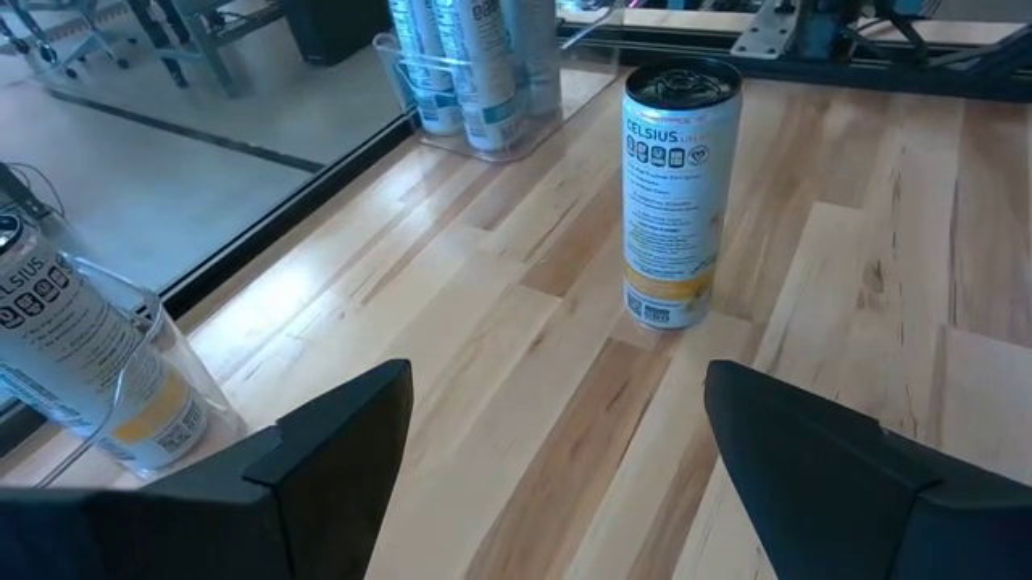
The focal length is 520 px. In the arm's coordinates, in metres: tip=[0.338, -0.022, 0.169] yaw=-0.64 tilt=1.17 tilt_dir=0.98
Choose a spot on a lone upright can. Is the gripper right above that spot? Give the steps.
Lone upright can: pixel (678, 192)
Where the gripper would land: below the image
Offset right in the image: about 0.061 m
Offset up in the image: about 0.159 m
Image right, in the arm's axes = (cos(yaw), sin(yaw)) = (cos(-0.64), sin(-0.64)) = (0.802, -0.597)
Image up, in the arm's axes = (-sin(yaw), cos(yaw)) = (0.597, 0.802)
Move = offset right * image right + offset up * image up = 0.061 * (0.802, -0.597) + 0.159 * (0.597, 0.802) = (0.144, 0.091) m
New position = tip + move = (0.338, -0.022) + (0.144, 0.091) = (0.482, 0.069) m
Length of the move = sqrt(0.144^2 + 0.091^2) = 0.170 m
Lined up (within 0.02 m)? 0.170 >= 0.02, so no
